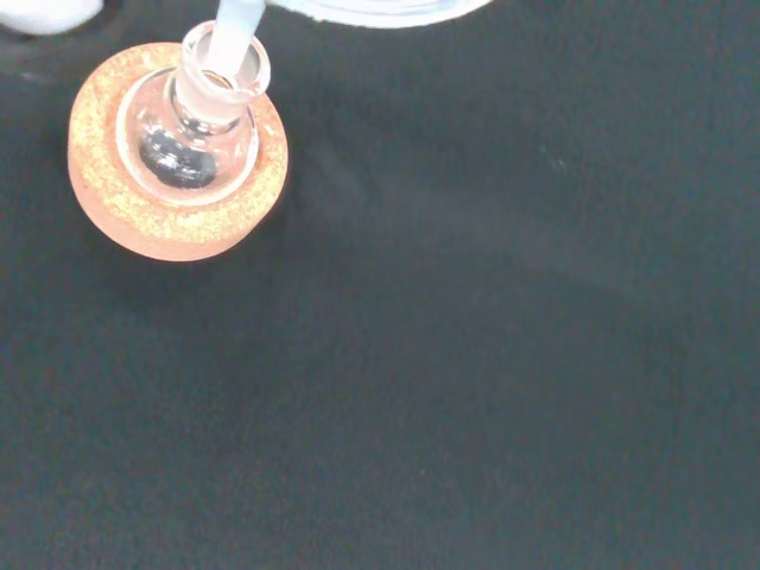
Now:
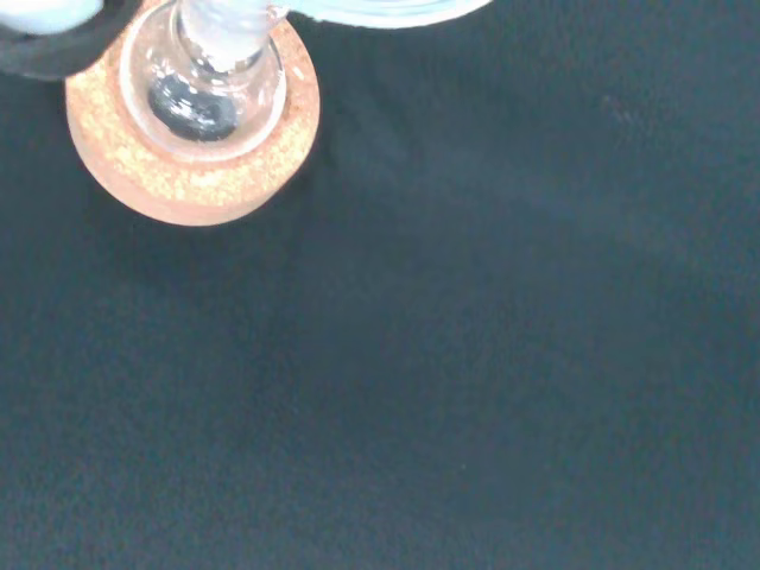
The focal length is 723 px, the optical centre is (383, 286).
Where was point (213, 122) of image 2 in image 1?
[195, 172]
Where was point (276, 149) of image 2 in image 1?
[250, 193]
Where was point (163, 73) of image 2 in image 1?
[153, 130]
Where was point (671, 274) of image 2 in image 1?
[605, 301]
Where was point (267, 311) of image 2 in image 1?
[244, 336]
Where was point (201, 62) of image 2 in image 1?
[187, 122]
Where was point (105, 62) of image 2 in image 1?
[103, 122]
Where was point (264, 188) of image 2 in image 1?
[240, 227]
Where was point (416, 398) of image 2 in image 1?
[377, 412]
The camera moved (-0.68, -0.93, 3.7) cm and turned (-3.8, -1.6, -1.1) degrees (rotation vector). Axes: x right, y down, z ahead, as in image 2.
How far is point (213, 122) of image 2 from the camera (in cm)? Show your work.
Match in image 1: (195, 172)
Lens distortion: small
Corrected for the turn = (195, 172) rotated by (3.8, 1.6, 1.1) degrees = (217, 120)
Parallax in x = 217 - 213 = 4 px, too small to triangulate
Estimated depth ≈ 22.5 cm
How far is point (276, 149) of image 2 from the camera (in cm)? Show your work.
Match in image 1: (250, 193)
Lens distortion: small
Corrected for the turn = (250, 193) rotated by (3.8, 1.6, 1.1) degrees = (272, 142)
Parallax in y = 142 - 149 = -7 px, too small to triangulate
Estimated depth ≈ 23.7 cm
